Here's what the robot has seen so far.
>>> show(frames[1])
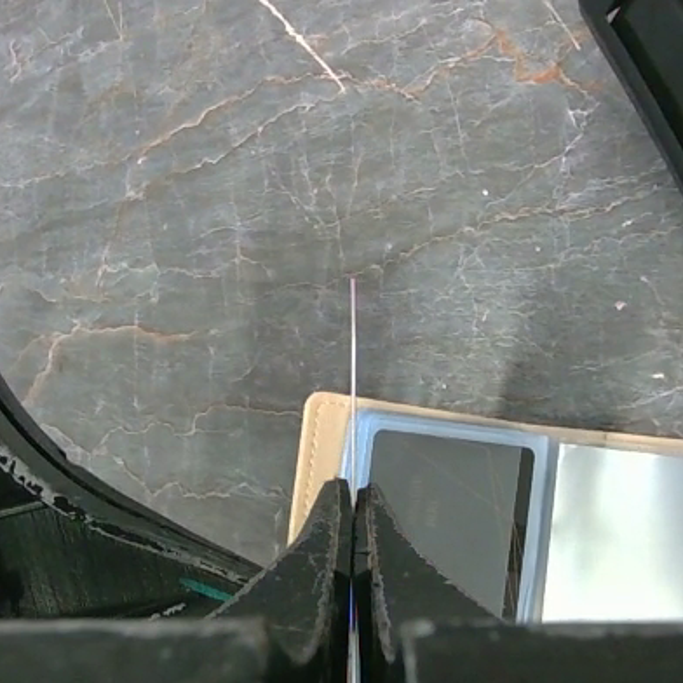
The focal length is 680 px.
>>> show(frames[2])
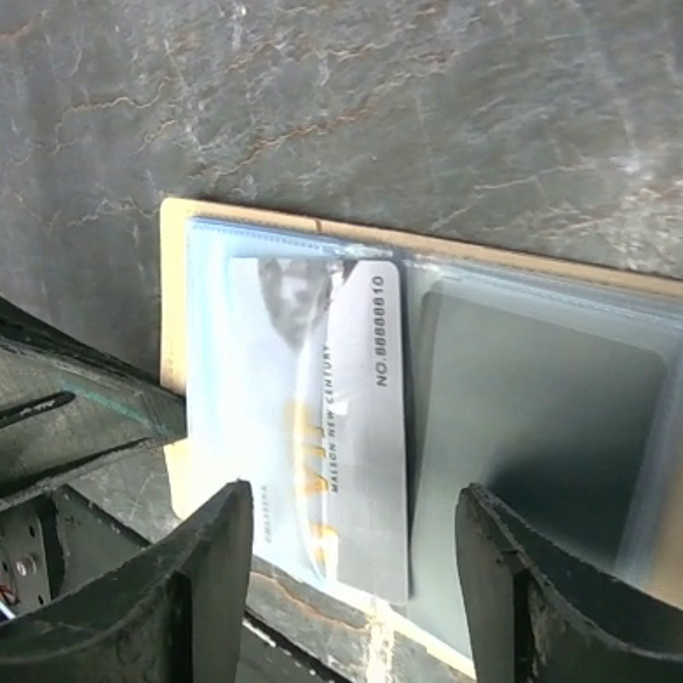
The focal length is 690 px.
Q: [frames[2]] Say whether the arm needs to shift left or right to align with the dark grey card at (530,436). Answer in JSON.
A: {"estimate": "right"}
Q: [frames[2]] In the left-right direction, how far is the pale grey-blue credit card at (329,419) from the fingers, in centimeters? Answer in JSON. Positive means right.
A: {"right_cm": -0.6}
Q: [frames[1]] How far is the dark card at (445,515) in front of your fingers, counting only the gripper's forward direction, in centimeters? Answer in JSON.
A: {"estimate_cm": 4.2}
